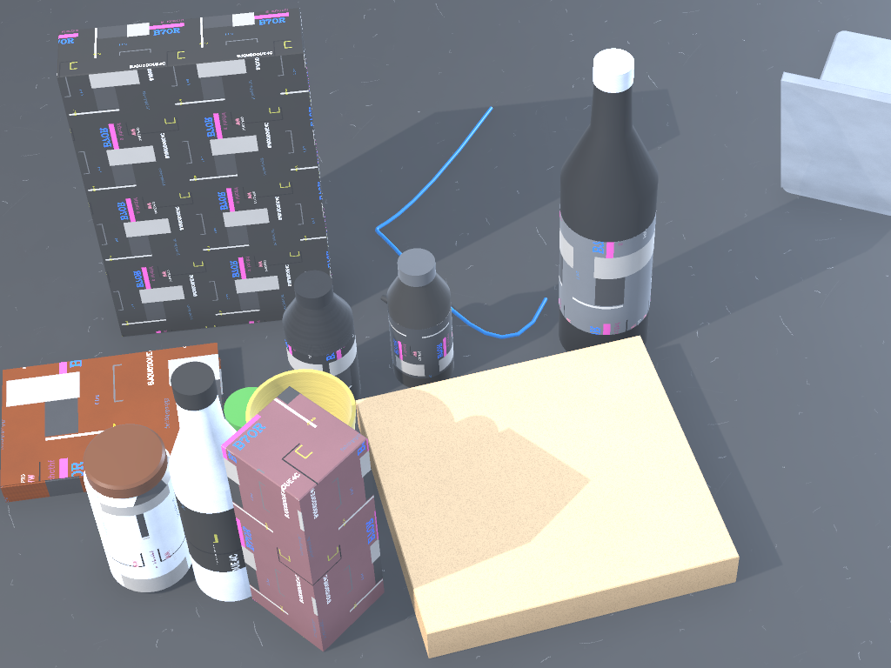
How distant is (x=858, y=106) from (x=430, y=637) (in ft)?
1.793

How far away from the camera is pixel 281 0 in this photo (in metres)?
1.920

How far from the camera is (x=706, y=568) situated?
55.70 inches

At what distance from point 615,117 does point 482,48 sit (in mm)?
478

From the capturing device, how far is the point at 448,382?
153.6cm

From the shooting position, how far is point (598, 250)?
148.3 cm

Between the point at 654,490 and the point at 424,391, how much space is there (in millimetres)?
206

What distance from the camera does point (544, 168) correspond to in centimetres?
174.6

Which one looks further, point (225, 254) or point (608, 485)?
point (225, 254)

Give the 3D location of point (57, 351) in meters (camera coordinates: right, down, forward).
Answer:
(-0.332, 0.015, 1.619)

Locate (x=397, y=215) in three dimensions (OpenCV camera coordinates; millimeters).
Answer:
(-44, -107, 1708)

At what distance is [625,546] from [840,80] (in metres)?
0.594

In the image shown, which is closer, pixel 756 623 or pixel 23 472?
pixel 756 623

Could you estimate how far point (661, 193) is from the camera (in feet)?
5.638

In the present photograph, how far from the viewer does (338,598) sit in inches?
54.69

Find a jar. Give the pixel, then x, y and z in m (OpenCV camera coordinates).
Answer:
(136, 507), at (-0.223, 0.125, 1.366)

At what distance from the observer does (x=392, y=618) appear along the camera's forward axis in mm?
1431

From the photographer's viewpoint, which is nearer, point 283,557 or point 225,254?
point 283,557
